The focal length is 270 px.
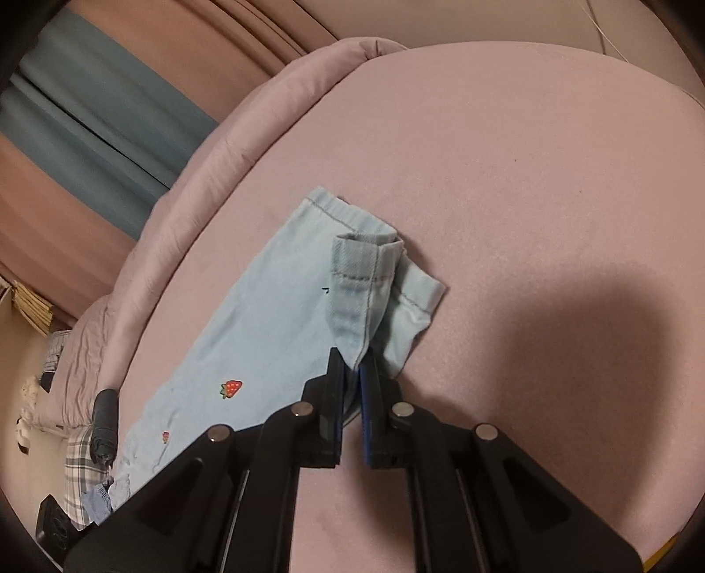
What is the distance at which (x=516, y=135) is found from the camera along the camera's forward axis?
13.1 cm

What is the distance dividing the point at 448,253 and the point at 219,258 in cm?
29.1

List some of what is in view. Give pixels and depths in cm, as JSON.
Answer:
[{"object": "flat pants", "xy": [264, 335], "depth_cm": 18.2}, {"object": "hem", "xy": [355, 258], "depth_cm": 11.8}]

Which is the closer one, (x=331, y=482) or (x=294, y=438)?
(x=294, y=438)

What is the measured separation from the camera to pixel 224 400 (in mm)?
180

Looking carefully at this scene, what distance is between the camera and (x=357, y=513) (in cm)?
9.0

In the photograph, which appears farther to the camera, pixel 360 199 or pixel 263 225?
pixel 263 225

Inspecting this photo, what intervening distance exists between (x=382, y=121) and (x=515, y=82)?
137mm

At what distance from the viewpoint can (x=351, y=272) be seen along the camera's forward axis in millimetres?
120

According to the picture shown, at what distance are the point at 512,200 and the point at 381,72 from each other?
0.362 metres

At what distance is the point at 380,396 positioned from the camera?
0.087 m

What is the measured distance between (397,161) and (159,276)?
51.1cm

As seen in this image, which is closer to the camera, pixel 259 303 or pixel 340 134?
pixel 259 303

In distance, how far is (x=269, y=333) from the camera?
0.180 m

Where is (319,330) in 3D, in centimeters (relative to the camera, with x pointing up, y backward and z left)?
(-2.3, -15.2, 2.0)

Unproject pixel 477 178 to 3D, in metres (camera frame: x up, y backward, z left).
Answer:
(0.064, -0.136, -0.070)

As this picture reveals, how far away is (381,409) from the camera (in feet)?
0.266

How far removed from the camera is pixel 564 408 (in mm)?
68
